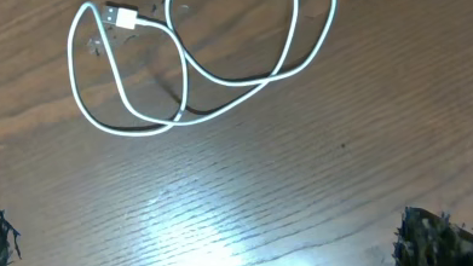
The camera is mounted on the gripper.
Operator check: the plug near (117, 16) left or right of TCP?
Left.
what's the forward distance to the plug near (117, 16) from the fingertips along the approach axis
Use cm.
About 21.9 centimetres.
